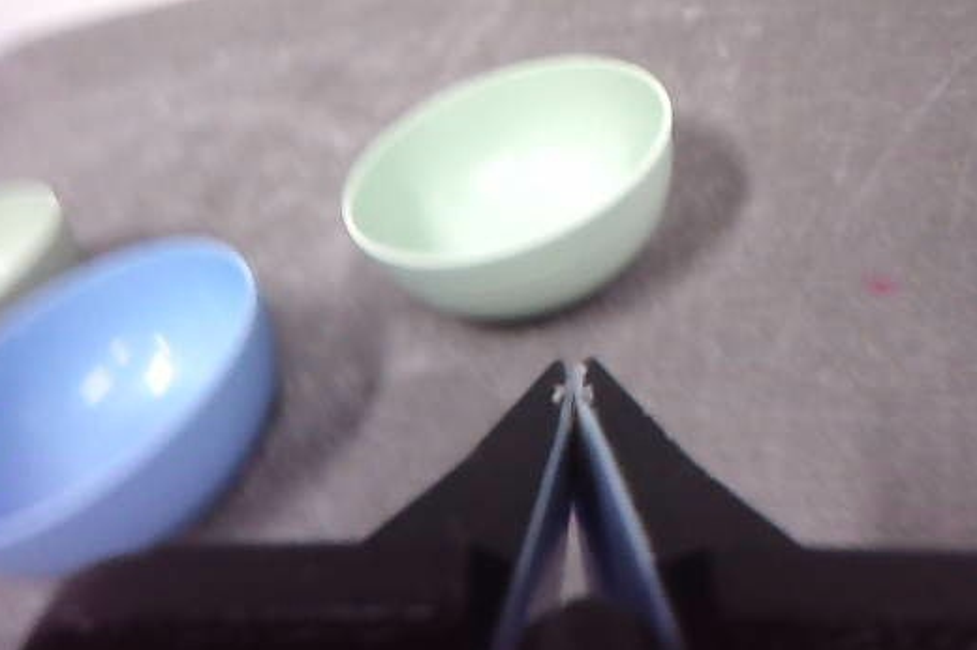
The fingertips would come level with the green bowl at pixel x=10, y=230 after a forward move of 0.301 m.
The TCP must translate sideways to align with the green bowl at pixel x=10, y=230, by 0.296 m to the left.
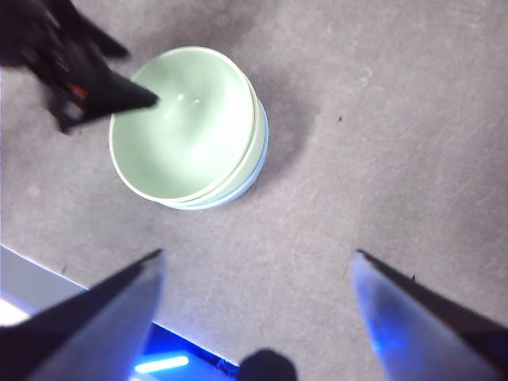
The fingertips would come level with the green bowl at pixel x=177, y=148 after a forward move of 0.241 m.
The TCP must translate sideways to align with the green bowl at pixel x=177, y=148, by 0.084 m to the left.
